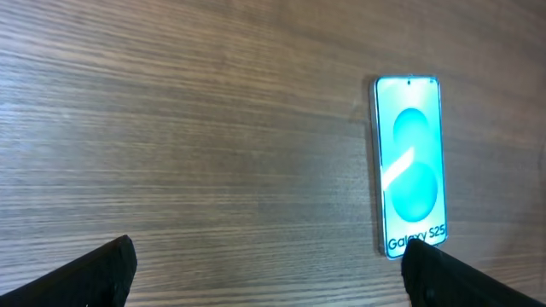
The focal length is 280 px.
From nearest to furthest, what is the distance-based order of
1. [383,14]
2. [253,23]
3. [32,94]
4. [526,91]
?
1. [32,94]
2. [253,23]
3. [383,14]
4. [526,91]

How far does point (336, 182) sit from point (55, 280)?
174mm

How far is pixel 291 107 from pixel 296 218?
0.078m

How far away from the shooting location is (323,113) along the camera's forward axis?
20.2cm

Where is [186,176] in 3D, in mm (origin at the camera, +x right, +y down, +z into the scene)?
(-52, 13, 166)

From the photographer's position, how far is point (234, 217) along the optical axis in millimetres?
177

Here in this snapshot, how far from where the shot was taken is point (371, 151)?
0.219 metres

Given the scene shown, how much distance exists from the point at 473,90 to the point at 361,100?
14.0 cm

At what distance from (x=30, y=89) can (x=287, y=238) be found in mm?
168

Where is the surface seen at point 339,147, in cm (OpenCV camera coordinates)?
(5.0, -0.5, 20.8)

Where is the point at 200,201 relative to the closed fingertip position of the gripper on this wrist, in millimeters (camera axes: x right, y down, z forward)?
(-43, -5, 74)

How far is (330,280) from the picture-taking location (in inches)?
8.13

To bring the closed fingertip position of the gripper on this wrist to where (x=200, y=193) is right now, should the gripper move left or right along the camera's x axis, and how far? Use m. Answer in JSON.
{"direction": "left", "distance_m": 0.044}

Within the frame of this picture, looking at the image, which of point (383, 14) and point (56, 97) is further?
point (383, 14)

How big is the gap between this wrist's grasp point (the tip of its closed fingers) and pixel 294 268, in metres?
0.111

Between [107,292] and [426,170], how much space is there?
23.3 cm

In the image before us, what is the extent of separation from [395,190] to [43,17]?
24.8cm

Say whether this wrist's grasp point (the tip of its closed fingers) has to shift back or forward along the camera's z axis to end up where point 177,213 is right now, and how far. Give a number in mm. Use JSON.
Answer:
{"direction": "forward", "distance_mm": 69}

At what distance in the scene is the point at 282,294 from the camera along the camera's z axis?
0.628 ft

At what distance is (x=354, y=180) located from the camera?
213 mm

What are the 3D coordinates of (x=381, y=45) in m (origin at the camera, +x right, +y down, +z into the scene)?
(0.088, -0.088, 0.222)

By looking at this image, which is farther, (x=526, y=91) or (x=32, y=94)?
(x=526, y=91)

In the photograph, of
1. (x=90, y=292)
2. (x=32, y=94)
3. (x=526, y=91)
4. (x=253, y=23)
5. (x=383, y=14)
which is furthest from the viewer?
(x=526, y=91)

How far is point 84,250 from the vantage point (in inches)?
5.76

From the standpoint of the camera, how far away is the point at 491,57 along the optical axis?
279 millimetres

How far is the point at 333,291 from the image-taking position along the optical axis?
0.208 m

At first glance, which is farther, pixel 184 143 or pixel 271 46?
pixel 271 46
